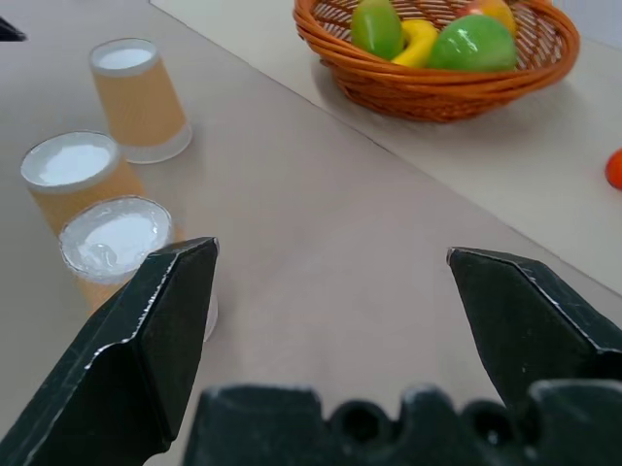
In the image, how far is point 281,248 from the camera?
28.8 centimetres

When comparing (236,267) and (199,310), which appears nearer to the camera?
(199,310)

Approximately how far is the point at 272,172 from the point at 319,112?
0.337 ft

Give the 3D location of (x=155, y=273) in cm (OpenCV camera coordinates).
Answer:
(-2.8, 0.8, 7.0)

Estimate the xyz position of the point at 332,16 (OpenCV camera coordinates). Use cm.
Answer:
(3.1, -25.0, 44.6)

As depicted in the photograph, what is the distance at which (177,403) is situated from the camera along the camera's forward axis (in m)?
0.07

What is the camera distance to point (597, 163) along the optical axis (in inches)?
14.39

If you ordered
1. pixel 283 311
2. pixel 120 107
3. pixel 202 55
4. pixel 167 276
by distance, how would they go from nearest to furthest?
pixel 167 276 < pixel 283 311 < pixel 120 107 < pixel 202 55

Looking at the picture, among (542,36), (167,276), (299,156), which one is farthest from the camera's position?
(542,36)

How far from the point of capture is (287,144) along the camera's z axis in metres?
0.37

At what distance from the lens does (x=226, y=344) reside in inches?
9.41

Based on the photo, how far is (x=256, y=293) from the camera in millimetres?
263

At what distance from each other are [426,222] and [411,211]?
0.63 inches

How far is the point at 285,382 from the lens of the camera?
0.23 metres

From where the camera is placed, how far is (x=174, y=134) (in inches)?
13.34

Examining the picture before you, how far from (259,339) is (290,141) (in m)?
0.20

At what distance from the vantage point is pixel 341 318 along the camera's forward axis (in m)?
0.25

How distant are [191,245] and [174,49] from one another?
487mm

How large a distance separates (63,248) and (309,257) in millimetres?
158

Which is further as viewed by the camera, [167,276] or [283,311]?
[283,311]

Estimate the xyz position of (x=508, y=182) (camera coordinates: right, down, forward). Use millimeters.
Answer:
(182, -44, 344)

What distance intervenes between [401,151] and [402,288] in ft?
0.50

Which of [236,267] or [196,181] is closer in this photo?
[236,267]
